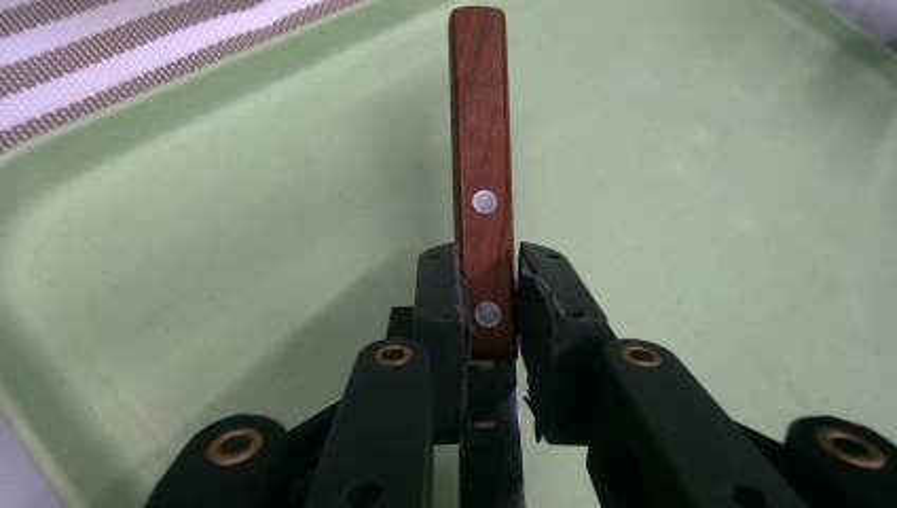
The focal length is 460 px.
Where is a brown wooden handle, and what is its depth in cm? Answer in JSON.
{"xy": [477, 49], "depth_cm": 9.9}
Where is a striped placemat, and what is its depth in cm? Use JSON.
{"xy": [87, 49], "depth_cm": 14.7}
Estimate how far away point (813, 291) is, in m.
0.173
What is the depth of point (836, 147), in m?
0.220
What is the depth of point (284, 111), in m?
0.151
